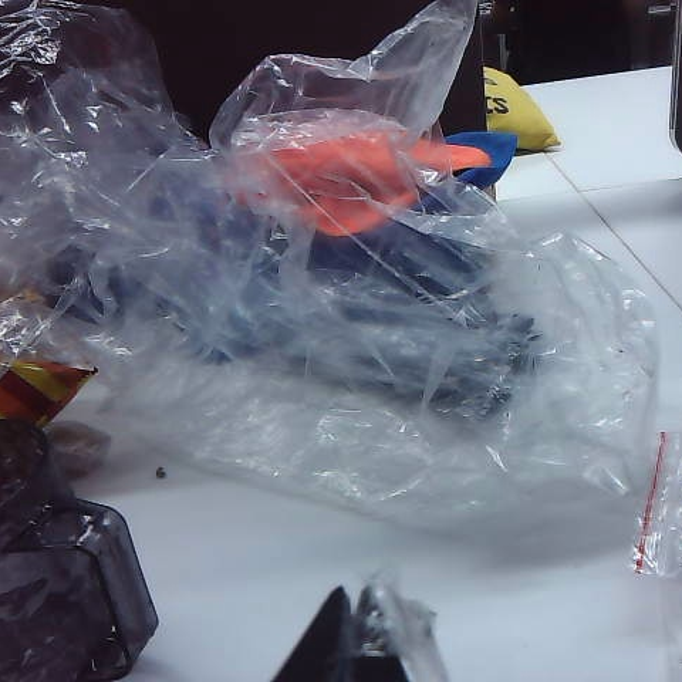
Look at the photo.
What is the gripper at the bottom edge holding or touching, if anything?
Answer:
There is some clear, shiny plastic-like material at its jaws, but it's unclear whether it is gripping that or it is part of the gripper.
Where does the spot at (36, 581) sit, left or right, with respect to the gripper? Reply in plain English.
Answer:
Left, judging by the image.
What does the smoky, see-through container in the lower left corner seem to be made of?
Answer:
It seems to be made of dark, translucent plastic.
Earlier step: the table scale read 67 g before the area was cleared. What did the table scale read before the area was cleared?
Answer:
67 g
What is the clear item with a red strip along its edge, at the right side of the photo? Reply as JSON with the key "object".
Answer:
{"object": "clear plastic zip bag"}
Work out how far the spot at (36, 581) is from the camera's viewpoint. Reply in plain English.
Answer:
I'd estimate 8.9 inches.
